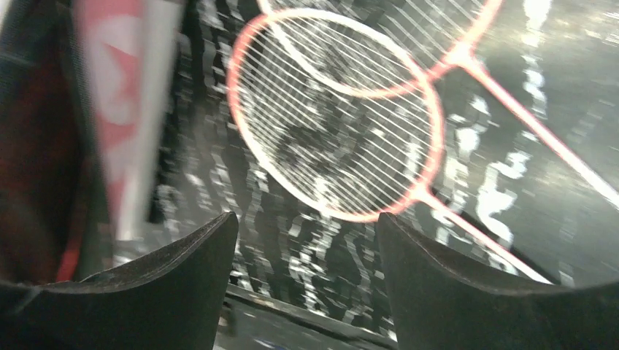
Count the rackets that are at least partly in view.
There are two rackets in view.
Which is at less depth: the point at 255,333 or the point at 444,109?
The point at 444,109.
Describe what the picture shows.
Two badminton-style rackets with orange-red and white frames lie overlapping on a dark surface with white markings, with a blurry red, pink and white item at the left and two dark gripper fingers in the foreground.
From where this photo was taken, how far away is the racket heads @ 336,117? Use centimetres. Roughly is fine.
Approximately 33 cm.
Distance to the point at 259,122 exceeds distance to the point at 447,76 by how much? Use centimetres. Roughly is fine.
Approximately 11 cm.
What's the distance from my viewpoint to the point at 553,138? Use centimetres. Roughly is fine.
Approximately 24 cm.
